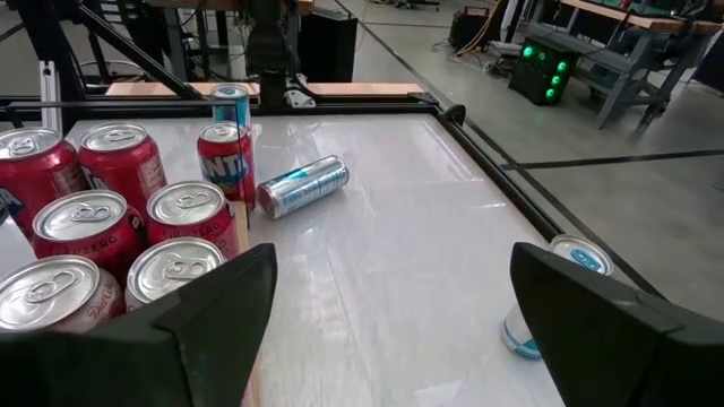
Question: Would a coin placed midway between the red can at (41, 175) and the silver can at (290, 191) be on the left of the silver can at (290, 191) in the photo?
Answer: yes

Question: After turning the image 90 degrees counterclockwise, is the red can at (41, 175) above or below the silver can at (290, 191)?
Answer: below

